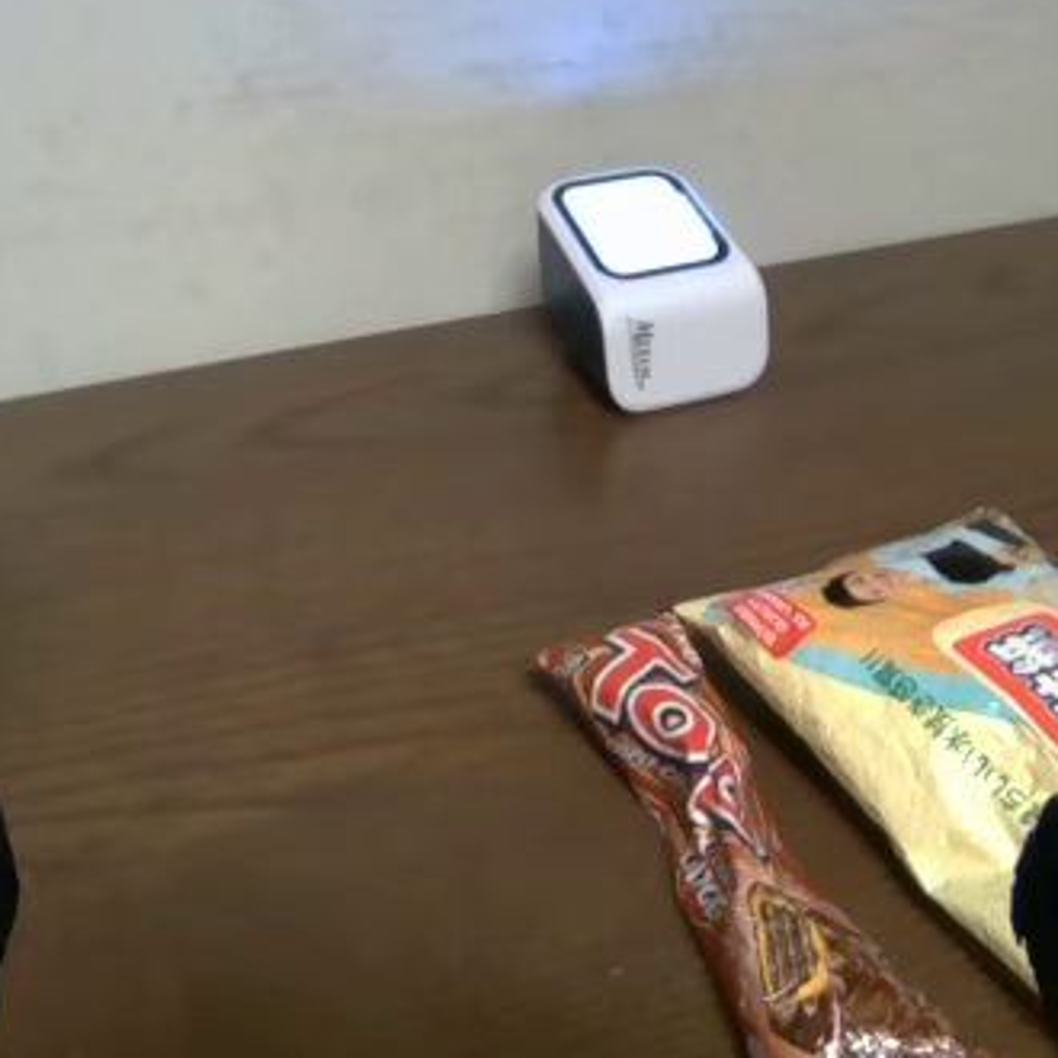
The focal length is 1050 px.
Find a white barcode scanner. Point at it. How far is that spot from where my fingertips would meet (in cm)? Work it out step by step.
Where the fingertips would meet: pixel (498, 851), depth ≈ 9.5 cm
White barcode scanner: pixel (652, 286), depth ≈ 49.5 cm
Ahead = object depth - fingertip depth = 49.5 - 9.5 = 40.0 cm
Right of the fingertips ≈ 6.9 cm
Down from the fingertips ≈ -12.7 cm
Distance = sqrt(ahead^2 + right^2 + down^2) = sqrt(40.0^2 + 6.9^2 + (-12.7)^2) = 42.5 cm
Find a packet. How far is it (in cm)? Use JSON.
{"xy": [982, 694], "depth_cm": 28.2}
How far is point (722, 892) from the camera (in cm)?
26.2
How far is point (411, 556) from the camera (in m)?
0.428
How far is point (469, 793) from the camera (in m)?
0.319
